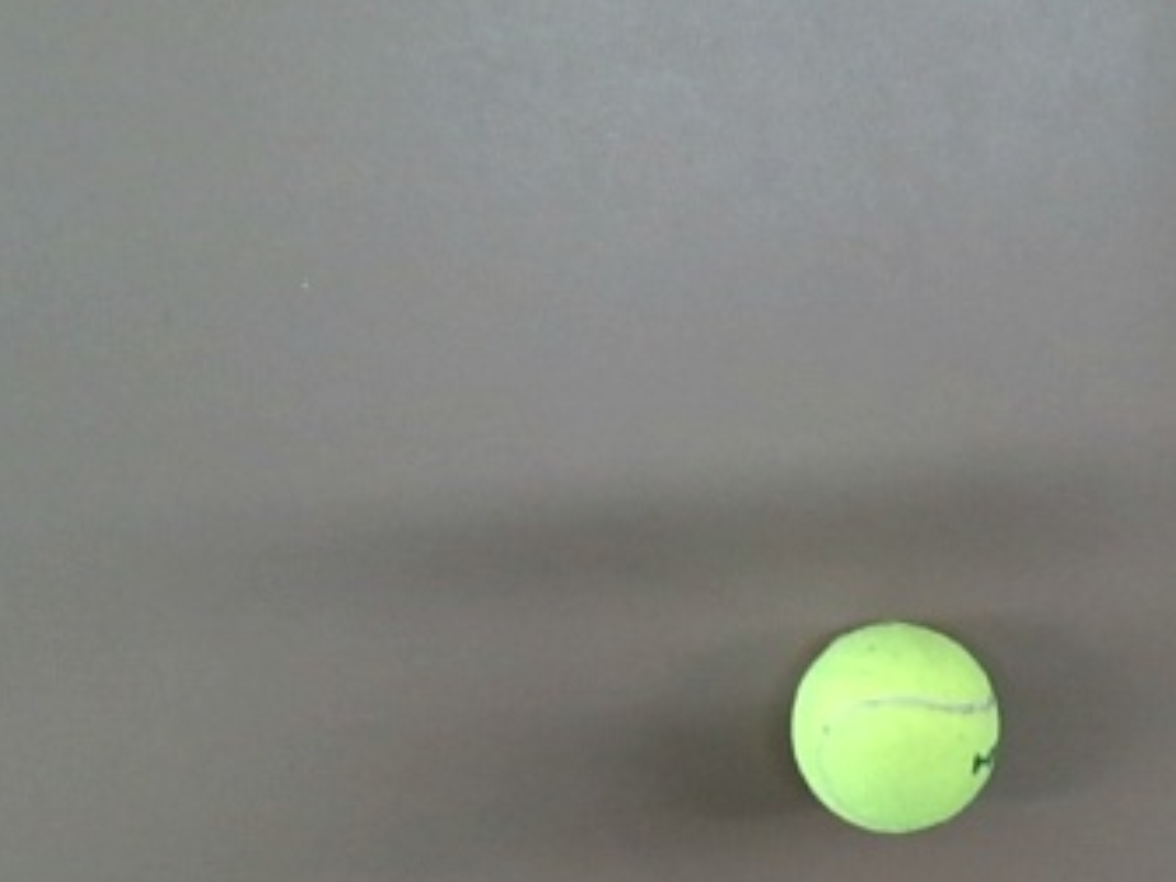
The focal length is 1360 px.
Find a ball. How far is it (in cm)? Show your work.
Location: (894, 715)
Edges: (792, 728), (999, 728)
Apparent size = 999 - 792 = 207 px
True size ~ 6.3 cm
Distance = focal length * true size / apparent size = 1360 * 6.3 / 207 = 41.4 cm
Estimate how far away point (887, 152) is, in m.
0.425
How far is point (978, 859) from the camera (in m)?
0.476
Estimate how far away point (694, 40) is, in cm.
41.7
